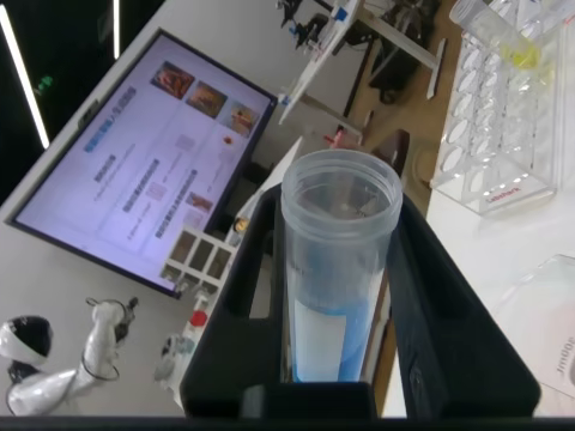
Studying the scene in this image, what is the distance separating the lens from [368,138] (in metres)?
3.133

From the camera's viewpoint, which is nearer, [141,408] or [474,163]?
[474,163]

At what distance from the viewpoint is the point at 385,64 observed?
278.9 cm

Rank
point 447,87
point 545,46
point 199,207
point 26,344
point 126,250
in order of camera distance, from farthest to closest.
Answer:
point 199,207 > point 126,250 > point 447,87 > point 26,344 > point 545,46

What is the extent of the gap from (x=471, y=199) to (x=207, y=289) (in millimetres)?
1671

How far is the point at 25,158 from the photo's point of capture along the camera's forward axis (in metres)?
4.581

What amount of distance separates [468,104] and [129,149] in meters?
2.865

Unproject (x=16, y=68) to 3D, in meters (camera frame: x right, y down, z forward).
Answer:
(-2.993, -1.622, 4.340)

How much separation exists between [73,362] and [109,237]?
0.863m

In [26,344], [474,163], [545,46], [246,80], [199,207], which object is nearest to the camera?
[474,163]

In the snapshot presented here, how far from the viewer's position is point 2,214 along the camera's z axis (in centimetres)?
276.6

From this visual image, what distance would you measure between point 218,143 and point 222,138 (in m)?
0.055

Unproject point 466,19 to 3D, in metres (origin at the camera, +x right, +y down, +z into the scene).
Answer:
(0.183, -0.200, 0.385)

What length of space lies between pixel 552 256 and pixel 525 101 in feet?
0.579

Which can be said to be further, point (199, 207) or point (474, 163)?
point (199, 207)

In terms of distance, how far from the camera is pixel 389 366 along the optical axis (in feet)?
5.135

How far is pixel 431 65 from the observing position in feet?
8.025

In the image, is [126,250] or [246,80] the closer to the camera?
[126,250]

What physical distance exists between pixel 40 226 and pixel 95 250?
1.219 feet

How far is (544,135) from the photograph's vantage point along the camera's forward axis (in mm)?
363

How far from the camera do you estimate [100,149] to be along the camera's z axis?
2.831 metres

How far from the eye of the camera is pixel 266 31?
3.981m

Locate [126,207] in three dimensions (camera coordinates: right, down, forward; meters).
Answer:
(-1.125, -0.055, 2.748)
